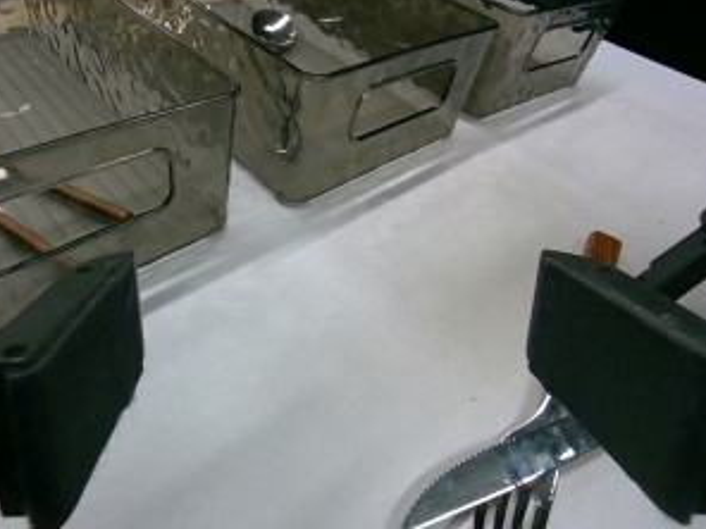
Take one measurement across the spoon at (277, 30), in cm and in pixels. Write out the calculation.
Physical size: about 3.1 cm
Edge pixels: (254, 30), (294, 30)
Apparent size = 294 - 254 = 40 px
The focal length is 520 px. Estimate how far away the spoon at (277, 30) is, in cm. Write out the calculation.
Depth = focal length * physical size / apparent size = 520 * 3.1 / 40 = 40.3 cm
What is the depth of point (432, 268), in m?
0.26
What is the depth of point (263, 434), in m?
0.18
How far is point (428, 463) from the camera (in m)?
0.18
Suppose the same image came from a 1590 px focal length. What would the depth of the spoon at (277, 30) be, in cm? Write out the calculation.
Depth = focal length * physical size / apparent size = 1590 * 3.1 / 40 = 123.2 cm
